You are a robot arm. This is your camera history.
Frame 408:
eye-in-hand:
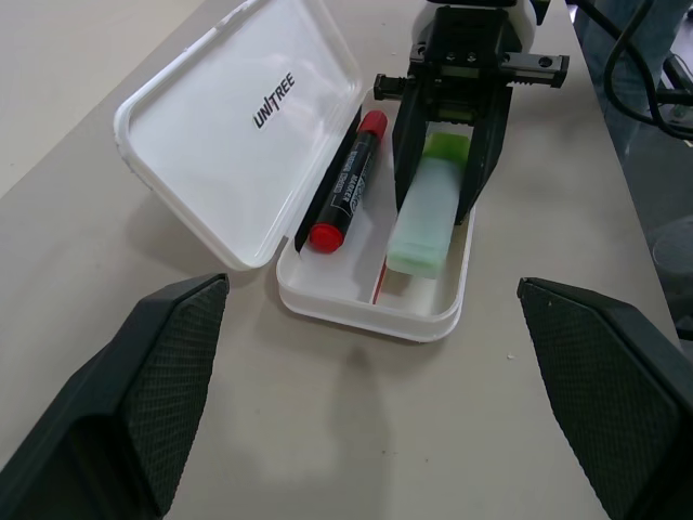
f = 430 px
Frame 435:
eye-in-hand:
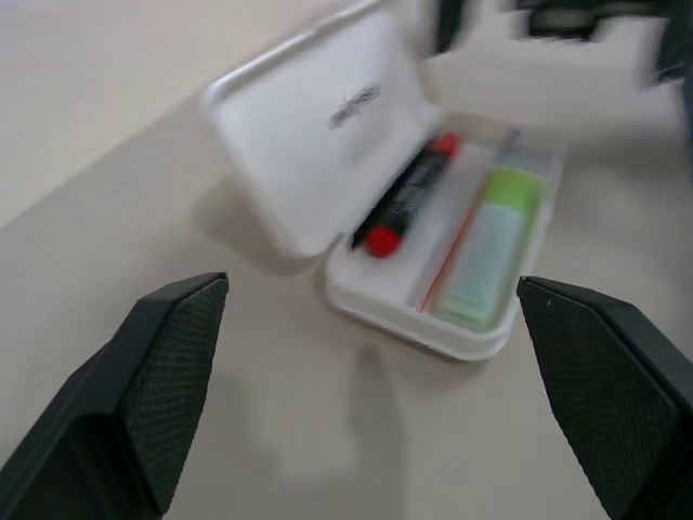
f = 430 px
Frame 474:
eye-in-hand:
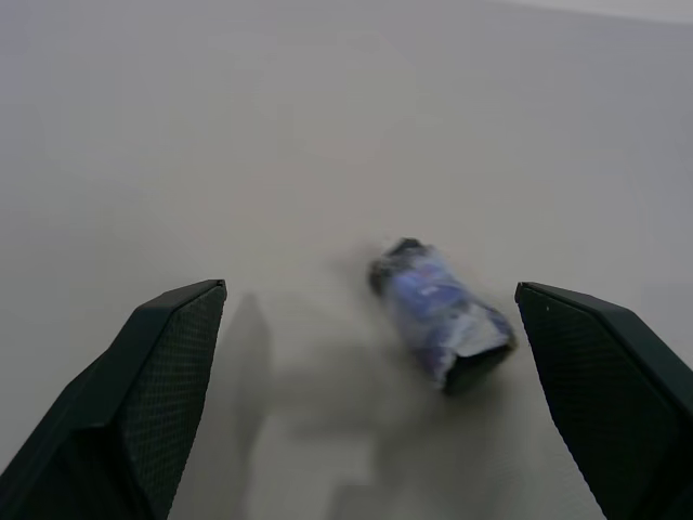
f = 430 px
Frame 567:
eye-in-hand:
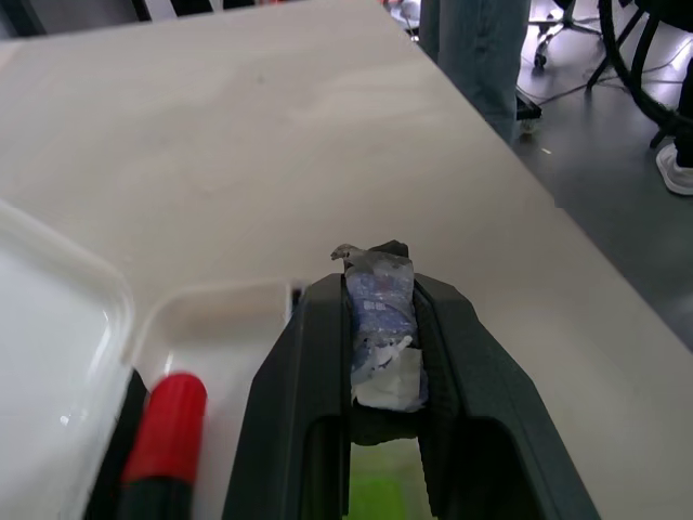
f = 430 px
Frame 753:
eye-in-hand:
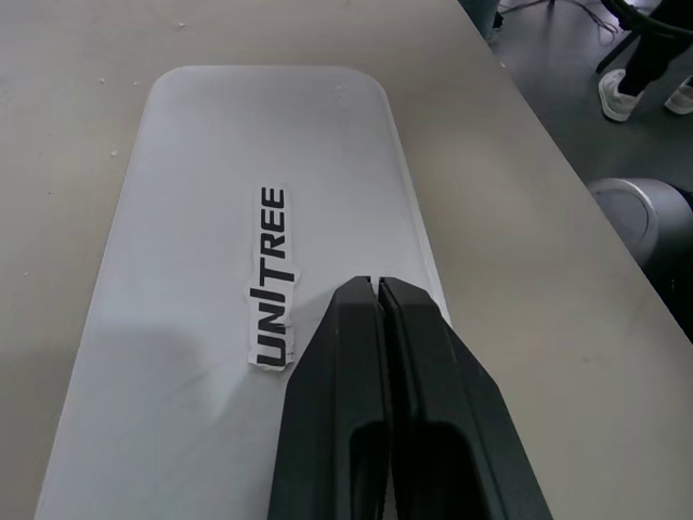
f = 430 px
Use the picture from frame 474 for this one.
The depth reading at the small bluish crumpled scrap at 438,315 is 9 cm.
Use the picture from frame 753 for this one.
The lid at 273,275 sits 11 cm from the camera.
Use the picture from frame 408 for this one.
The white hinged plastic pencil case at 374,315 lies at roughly 18 cm from the camera.
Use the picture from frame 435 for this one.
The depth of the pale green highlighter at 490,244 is 22 cm.
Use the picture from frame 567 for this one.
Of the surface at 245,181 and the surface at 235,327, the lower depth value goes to the surface at 235,327.
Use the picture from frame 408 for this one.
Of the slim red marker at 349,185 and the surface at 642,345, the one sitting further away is the slim red marker at 349,185.
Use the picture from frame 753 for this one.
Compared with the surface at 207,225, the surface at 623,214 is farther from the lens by 20 cm.
